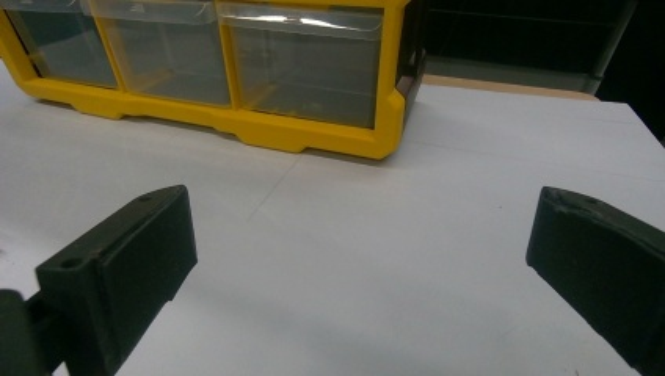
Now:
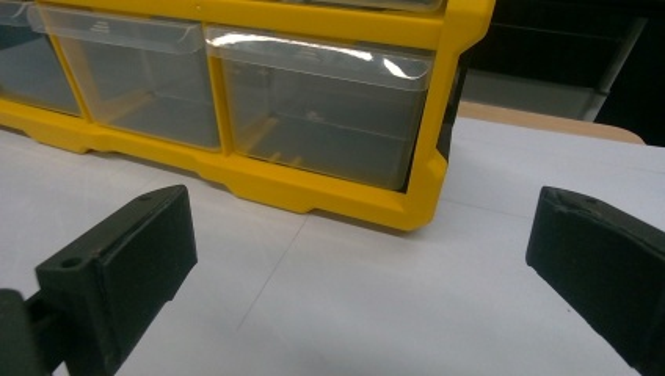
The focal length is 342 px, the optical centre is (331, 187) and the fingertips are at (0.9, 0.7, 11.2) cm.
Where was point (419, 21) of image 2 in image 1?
out of view
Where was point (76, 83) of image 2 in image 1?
[114, 60]
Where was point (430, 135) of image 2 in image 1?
[387, 74]
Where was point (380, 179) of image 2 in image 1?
[356, 120]
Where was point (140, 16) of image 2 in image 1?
out of view
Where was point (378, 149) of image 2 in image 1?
[352, 94]
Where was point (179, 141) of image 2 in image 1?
[197, 102]
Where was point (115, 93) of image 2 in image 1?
[144, 69]
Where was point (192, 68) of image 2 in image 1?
[206, 48]
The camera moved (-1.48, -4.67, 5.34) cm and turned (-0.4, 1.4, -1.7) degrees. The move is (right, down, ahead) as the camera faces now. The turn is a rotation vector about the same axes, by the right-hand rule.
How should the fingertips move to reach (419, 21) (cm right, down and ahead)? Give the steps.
Same point in image 1: out of view, so can't triangulate
Depth ≈ 13.6 cm
Right of the camera = (x − centre x) × depth ÷ focal length = (419 − 331) × 13.6 ÷ 342 = 3.5 cm
Down from the camera = (y − centre y) × depth ÷ focal length = (21 − 187) × 13.6 ÷ 342 = -6.6 cm
Offset = (right, down, depth) − fingertips = (3.5, -6.6, 13.6) − (0.9, 0.7, 11.2) = (2.6, -7.3, 2.4) cm
If I closed now, would that point be between the fingertips? no
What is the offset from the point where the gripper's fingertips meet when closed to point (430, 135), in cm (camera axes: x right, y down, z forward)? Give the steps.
Same point in image 1: (387, 74)
Lens distortion: small
With the camera's turn undone = (387, 74) rotated by (0.4, -1.4, 1.7) degrees = (382, 73)
Shift in y = 73 − 135 = -62 px
Pixels from centre = 73 − 187 = -114 px
Depth = (focal length × move down − pixels from centre × move ahead) ÷ shift = (342 × (-4.67) − (-114) × 5.34) ÷ (-62) = (-1597.14 − (-608.76)) ÷ (-62) = -988.38 ÷ (-62) = 15.9 cm
Right of the camera = (x − centre x) × depth ÷ focal length = (430 − 331) × 15.9 ÷ 342 = 4.6 cm
Down from the camera = (y − centre y) × depth ÷ focal length = (135 − 187) × 15.9 ÷ 342 = -2.4 cm
Offset = (right, down, depth) − fingertips = (4.6, -2.4, 15.9) − (0.9, 0.7, 11.2) = (3.7, -3.1, 4.7) cm
If I closed now, would that point be between the fingertips? no
